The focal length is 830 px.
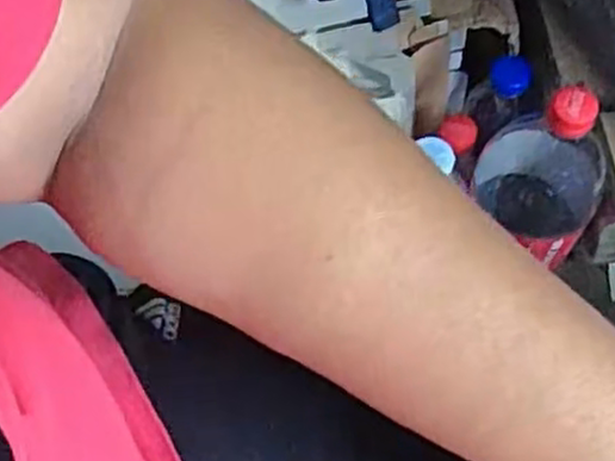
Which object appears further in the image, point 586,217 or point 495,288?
point 586,217

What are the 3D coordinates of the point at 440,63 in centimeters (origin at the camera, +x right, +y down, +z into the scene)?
(10.7, -13.4, 66.6)

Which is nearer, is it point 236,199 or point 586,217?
point 236,199

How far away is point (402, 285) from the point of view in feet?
0.705

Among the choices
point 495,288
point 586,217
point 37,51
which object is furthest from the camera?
point 586,217

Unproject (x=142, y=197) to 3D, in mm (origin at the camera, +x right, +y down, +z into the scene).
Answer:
(-44, -9, 221)

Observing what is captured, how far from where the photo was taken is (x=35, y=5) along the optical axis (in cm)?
19.2

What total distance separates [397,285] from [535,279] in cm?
3.9

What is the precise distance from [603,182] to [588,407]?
415 mm

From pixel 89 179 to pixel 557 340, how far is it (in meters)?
0.132

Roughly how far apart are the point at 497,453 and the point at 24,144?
15.1 cm

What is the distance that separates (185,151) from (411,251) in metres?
0.064

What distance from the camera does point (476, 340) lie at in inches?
8.40

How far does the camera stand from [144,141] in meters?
0.218

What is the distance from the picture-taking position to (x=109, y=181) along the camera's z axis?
0.736 feet

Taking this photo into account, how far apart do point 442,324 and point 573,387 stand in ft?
0.121

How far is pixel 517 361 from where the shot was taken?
0.213m

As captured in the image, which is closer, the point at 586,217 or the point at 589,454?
the point at 589,454

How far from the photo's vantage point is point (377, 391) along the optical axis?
23.5cm

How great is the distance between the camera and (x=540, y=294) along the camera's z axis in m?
0.220

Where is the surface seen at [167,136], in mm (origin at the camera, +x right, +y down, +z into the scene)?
(-36, -24, 216)

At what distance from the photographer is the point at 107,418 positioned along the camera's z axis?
0.829 feet

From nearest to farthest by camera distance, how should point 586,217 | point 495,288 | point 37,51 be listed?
1. point 37,51
2. point 495,288
3. point 586,217
